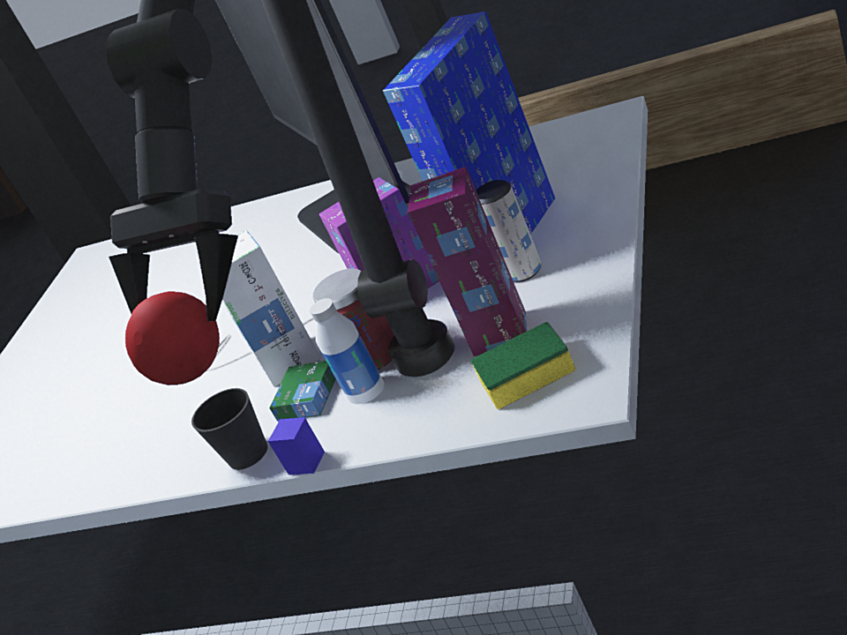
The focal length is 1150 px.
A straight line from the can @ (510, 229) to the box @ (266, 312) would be 0.34 m long.
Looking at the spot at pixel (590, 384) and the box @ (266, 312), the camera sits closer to the spot at pixel (590, 384).
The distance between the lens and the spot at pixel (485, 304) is 1.40 m.
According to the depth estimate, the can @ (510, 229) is 1.49 m from the camera.
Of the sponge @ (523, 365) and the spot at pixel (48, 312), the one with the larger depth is the spot at pixel (48, 312).
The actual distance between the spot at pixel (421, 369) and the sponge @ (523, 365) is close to 0.16 m.
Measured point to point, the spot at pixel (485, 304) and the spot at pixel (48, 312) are 0.98 m apart.
